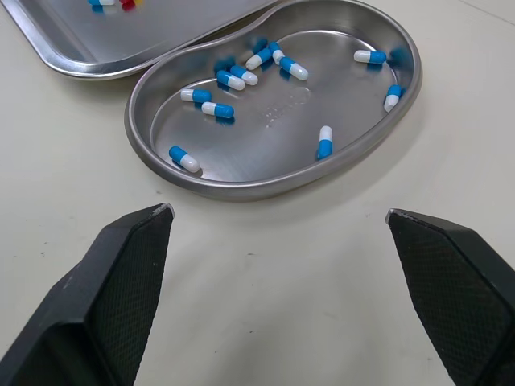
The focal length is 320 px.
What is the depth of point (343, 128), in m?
0.185
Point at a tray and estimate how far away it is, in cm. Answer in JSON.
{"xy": [258, 156], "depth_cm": 17.6}
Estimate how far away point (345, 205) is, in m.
0.159
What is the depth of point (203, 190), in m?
0.144
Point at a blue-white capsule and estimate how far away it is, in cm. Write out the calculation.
Location: (179, 156)
Edges: (169, 149), (199, 169)
Apparent size = √((199 - 169)² + (169 - 149)²) = 36 px
Physical size ≈ 2.0 cm
Depth = focal length × physical size / apparent size = 320 × 2.0 / 36 = 17.8 cm
